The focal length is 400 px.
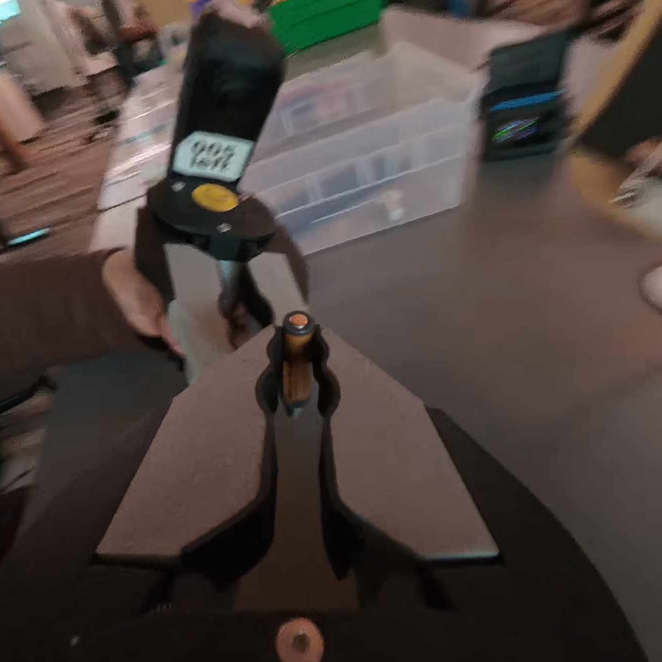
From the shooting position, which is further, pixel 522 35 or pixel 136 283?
pixel 522 35

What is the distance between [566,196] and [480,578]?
412 millimetres

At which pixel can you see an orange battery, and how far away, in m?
(296, 365), 0.136 m

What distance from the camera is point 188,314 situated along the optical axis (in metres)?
0.179

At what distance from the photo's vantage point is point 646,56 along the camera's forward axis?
9.37 inches

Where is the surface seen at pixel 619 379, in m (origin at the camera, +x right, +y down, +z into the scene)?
(0.167, 0.031, 0.251)

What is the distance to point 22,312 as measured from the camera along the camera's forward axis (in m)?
0.327

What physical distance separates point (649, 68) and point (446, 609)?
11.29 inches

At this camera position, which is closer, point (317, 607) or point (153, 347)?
point (317, 607)

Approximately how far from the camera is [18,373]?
0.488 metres

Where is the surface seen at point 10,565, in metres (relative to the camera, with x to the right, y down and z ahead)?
(-0.049, 0.036, 0.054)

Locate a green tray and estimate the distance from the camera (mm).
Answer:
(327, 6), 1063 mm

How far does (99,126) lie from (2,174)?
1160 mm

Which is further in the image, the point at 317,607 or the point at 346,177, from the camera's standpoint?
the point at 346,177

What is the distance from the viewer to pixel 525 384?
260 mm

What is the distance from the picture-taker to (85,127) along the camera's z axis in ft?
15.431

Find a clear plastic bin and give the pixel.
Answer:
(364, 147)

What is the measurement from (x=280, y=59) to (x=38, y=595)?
0.220 meters

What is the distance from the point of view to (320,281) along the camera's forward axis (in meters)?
0.379

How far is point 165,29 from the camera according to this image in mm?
1575
